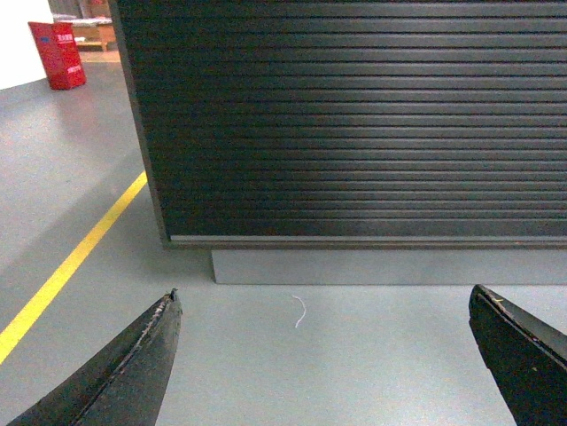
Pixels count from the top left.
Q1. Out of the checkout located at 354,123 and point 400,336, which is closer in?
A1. The checkout located at 354,123

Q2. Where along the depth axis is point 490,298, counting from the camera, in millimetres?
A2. 91 mm

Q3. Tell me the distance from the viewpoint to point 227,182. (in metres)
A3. 0.733 m

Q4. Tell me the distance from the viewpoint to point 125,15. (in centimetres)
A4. 58.9 cm

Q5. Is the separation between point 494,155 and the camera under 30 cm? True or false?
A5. False

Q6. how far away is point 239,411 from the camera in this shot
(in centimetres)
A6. 64.0 cm

